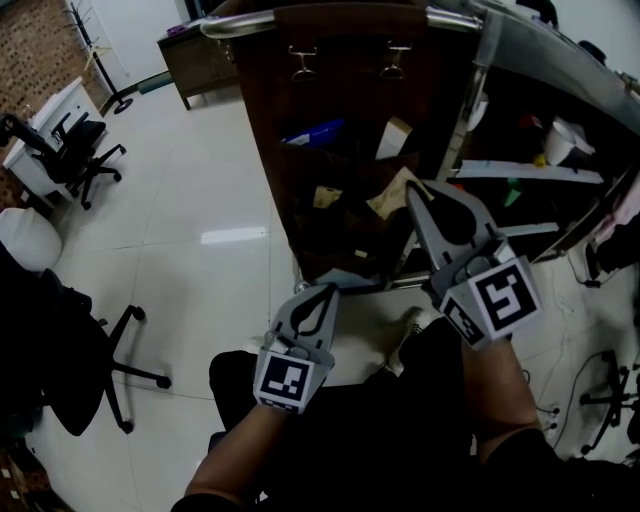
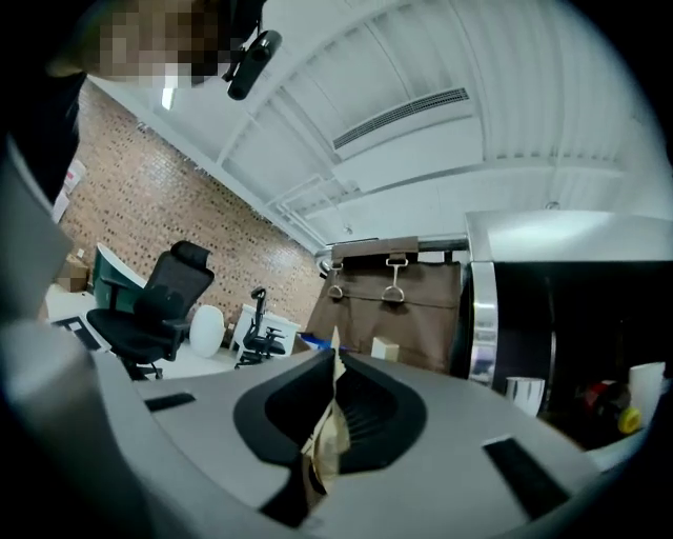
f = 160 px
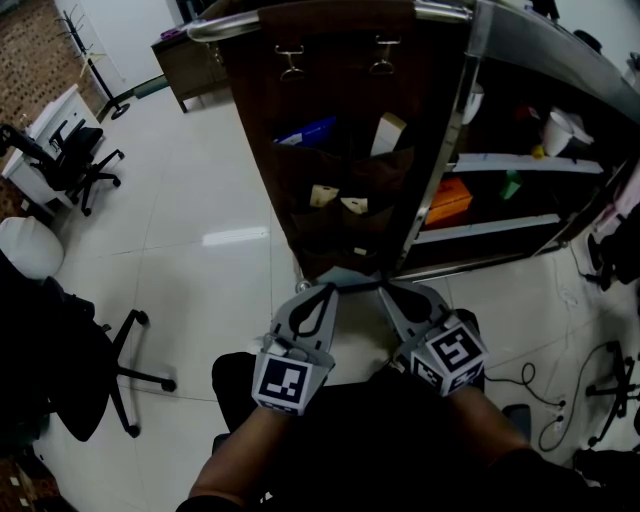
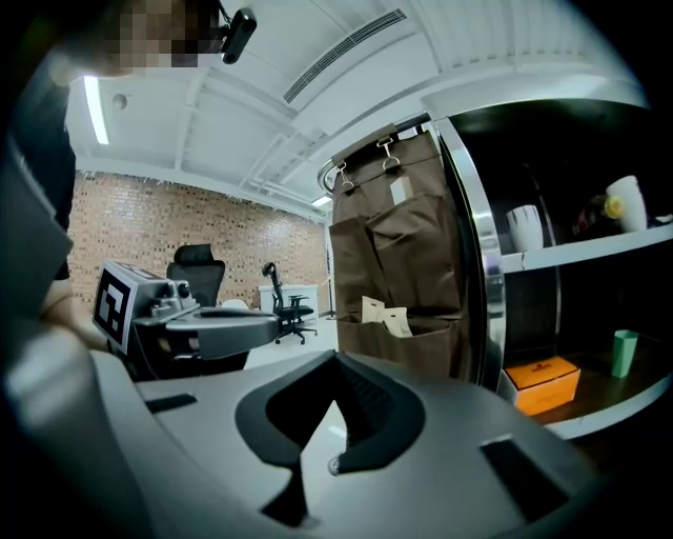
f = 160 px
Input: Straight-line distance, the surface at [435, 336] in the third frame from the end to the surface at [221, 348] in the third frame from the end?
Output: 296 centimetres
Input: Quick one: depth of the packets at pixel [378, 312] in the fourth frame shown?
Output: 28 centimetres
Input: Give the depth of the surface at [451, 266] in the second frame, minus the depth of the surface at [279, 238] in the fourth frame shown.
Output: -287 centimetres
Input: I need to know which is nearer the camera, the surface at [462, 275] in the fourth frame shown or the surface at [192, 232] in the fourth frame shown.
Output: the surface at [462, 275] in the fourth frame shown
